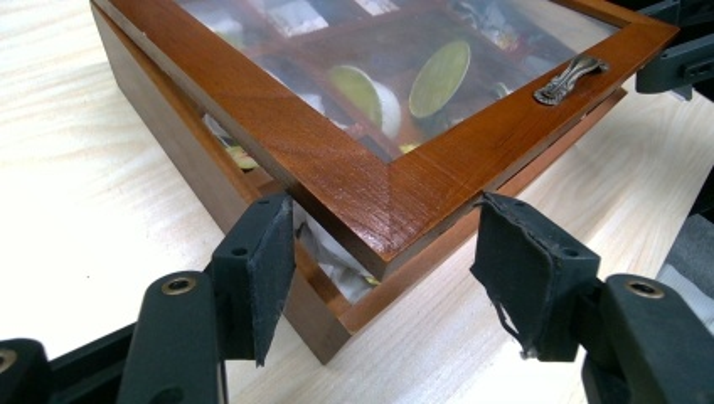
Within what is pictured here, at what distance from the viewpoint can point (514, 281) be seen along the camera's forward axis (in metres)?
0.082

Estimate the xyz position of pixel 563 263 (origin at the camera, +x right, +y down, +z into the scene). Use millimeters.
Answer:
(39, 12, 69)

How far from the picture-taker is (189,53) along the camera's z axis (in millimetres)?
131

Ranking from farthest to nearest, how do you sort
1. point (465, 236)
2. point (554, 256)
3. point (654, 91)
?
point (654, 91) → point (465, 236) → point (554, 256)

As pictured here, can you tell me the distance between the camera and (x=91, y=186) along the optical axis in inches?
6.76

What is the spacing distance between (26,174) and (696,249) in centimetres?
166.5

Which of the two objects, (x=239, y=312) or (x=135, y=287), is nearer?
(x=239, y=312)

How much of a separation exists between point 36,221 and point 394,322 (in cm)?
16.4

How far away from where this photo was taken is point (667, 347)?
51 millimetres

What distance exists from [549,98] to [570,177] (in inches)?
5.49

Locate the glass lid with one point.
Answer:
(337, 160)

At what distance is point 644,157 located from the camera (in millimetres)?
298

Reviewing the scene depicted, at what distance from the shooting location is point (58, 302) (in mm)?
142

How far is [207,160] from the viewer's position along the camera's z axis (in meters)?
0.134

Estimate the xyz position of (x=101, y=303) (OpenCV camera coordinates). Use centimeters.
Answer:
(-10.2, 4.1, 14.5)

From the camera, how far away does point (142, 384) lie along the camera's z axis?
0.153 feet

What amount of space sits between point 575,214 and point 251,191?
0.711ft

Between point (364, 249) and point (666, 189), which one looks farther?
point (666, 189)
